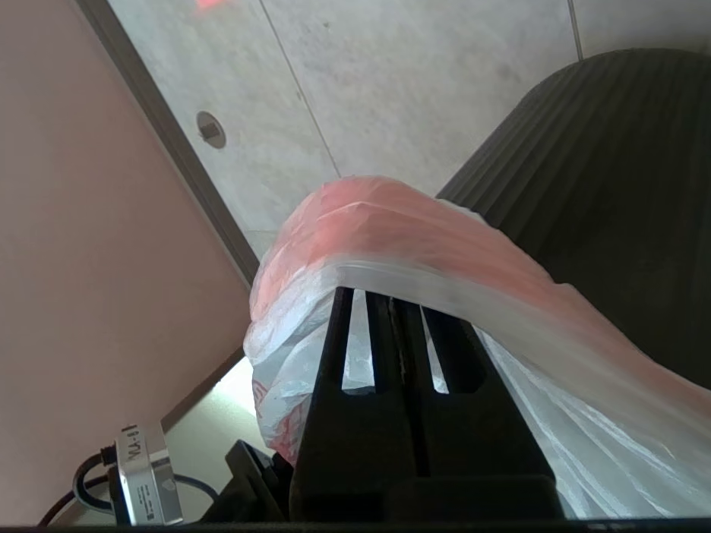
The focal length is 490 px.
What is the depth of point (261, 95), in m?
0.600
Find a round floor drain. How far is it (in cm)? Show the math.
Location: (209, 125)
Opposite edges: (201, 111), (219, 148)
Span in pixels = sqrt((219 - 201)^2 + (148 - 111)^2) = 41 px
Real span: about 5.9 cm
Distance = focal length * real span / span in pixels = 490 * 5.9 / 41 = 70.5 cm
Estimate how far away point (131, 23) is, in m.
0.691
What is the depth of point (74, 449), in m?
0.717
